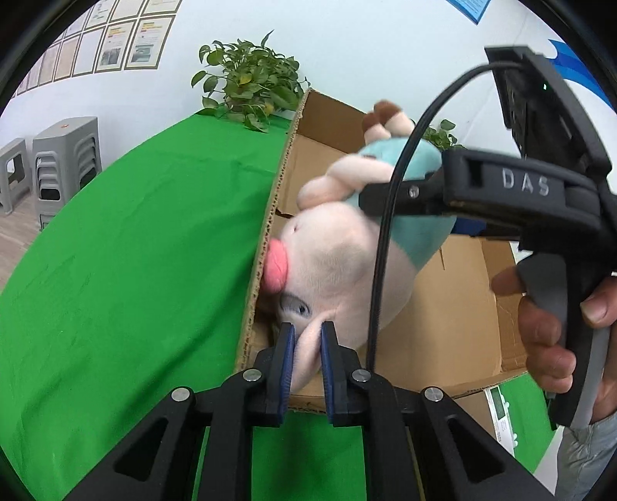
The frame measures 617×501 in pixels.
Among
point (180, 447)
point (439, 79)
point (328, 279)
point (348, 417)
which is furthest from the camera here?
point (439, 79)

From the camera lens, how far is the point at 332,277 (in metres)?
0.13

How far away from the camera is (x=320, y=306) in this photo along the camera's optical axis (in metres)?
0.13

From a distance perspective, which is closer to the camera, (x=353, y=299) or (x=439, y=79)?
(x=353, y=299)

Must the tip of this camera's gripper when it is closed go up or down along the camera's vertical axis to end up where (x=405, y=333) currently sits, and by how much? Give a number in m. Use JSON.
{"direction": "down", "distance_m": 0.036}

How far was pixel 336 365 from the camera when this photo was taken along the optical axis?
82 mm

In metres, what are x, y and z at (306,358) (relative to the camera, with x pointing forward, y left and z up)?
(0.107, 0.002, -0.045)

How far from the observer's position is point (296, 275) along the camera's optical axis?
0.13 metres

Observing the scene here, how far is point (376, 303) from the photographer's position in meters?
0.12

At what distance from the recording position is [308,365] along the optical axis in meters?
0.11

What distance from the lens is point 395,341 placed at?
21.3cm

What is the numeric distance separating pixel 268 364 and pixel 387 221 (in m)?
0.08

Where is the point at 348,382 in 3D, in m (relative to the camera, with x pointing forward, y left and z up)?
(0.074, -0.013, -0.041)

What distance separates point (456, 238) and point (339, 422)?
0.37m

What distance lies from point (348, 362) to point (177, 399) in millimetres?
66

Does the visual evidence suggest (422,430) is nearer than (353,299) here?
Yes

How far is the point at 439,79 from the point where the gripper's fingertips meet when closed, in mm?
1133

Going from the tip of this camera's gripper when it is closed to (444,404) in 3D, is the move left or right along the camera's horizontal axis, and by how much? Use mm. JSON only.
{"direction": "right", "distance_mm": 41}

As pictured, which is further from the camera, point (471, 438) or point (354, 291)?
point (354, 291)

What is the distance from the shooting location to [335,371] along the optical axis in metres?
0.08

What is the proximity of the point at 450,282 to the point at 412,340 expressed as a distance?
0.12 m

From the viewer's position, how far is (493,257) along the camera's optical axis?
339mm

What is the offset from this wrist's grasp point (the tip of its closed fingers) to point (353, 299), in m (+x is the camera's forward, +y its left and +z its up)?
(0.002, -0.024, 0.015)

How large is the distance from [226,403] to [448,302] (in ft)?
0.94

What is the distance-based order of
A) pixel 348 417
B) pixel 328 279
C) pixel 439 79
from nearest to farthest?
1. pixel 348 417
2. pixel 328 279
3. pixel 439 79

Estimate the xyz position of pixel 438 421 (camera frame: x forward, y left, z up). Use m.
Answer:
(0.049, -0.036, -0.045)
